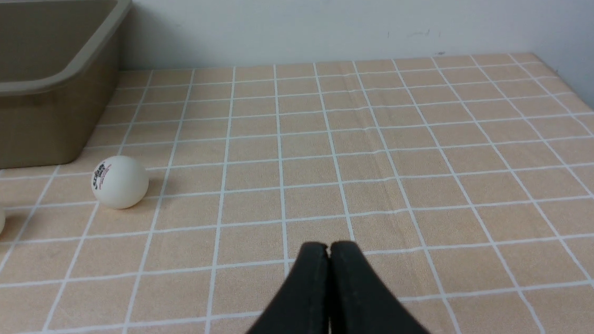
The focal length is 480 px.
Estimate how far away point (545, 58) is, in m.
0.604
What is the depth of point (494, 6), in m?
0.563
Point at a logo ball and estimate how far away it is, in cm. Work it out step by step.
Position in the image: (120, 181)
Edge pixels: (120, 155), (120, 208)
Size in the image = 208 - 155 = 53 px
Physical size ≈ 4.0 cm
Distance from the camera = focal length · physical size / size in the image = 480 · 4.0 / 53 = 36.2 cm
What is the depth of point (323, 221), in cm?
35.2
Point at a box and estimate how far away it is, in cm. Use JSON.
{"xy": [35, 117], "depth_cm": 37.3}
